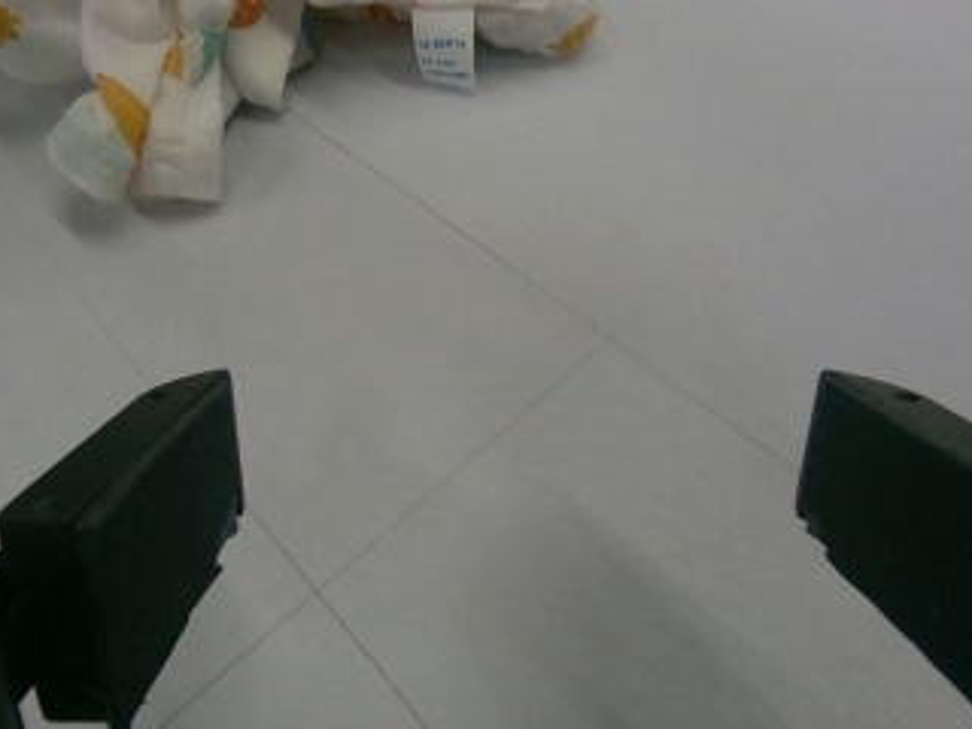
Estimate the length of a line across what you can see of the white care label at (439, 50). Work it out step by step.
Physical size ≈ 1.9 cm
Edge pixels: (417, 50), (472, 50)
Size in pixels = 472 - 417 = 55 px
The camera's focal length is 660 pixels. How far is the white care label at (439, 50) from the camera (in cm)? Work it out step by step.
Distance from the camera = focal length · physical size / size in pixels = 660 · 1.9 / 55 = 22.8 cm
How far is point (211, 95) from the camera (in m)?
0.195
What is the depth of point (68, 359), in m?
0.173
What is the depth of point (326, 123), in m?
0.227
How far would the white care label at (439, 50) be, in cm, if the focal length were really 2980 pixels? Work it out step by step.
Distance from the camera = focal length · physical size / size in pixels = 2980 · 1.9 / 55 = 102.9 cm
